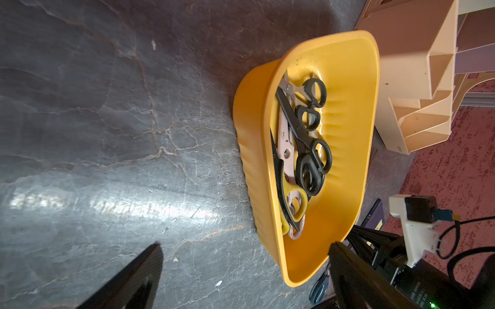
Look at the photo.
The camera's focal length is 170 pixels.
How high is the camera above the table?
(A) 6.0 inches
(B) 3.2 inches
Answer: A
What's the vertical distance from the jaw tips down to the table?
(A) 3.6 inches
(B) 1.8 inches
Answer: A
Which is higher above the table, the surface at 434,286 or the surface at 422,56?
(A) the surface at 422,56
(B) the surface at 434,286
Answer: B
